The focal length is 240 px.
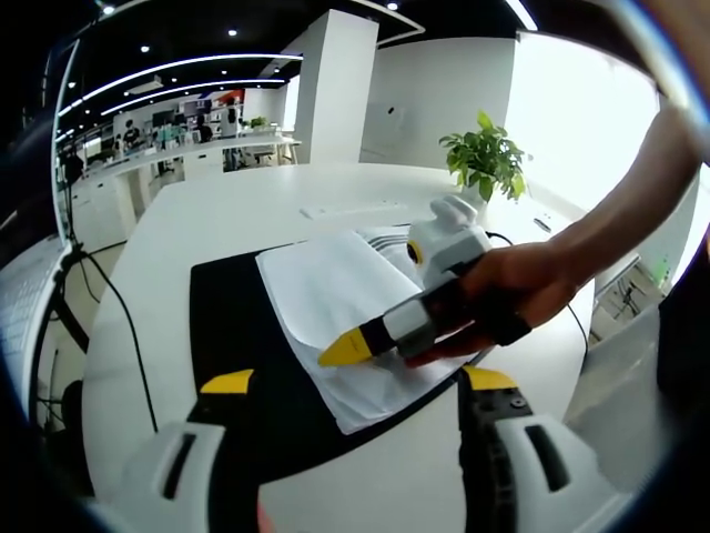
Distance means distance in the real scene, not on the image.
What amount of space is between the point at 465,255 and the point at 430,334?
0.074 meters

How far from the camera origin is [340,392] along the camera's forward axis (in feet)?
0.624

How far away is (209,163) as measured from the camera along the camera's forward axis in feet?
5.632

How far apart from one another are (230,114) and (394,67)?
301.3 centimetres

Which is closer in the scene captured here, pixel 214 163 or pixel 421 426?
pixel 421 426

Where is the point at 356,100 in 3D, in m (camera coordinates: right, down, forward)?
(-0.020, -2.096, 2.432)

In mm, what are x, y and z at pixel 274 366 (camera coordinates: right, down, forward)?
(-82, 99, 204)

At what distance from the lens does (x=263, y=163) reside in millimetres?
3703

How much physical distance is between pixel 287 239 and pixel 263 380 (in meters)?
0.271

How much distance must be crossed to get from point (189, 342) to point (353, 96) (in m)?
3.096

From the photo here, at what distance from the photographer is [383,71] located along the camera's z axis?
9.014 feet

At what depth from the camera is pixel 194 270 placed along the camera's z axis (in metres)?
0.301

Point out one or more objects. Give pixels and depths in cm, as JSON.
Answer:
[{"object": "page", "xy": [334, 289], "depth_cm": 30.7}, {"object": "potted plant", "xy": [485, 161], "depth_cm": 73.5}]

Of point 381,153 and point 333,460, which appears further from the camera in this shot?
point 381,153

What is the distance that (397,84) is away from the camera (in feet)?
8.717

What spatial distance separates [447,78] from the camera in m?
2.080

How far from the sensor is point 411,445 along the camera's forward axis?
152 millimetres

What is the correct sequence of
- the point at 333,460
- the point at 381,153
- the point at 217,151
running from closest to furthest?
1. the point at 333,460
2. the point at 217,151
3. the point at 381,153
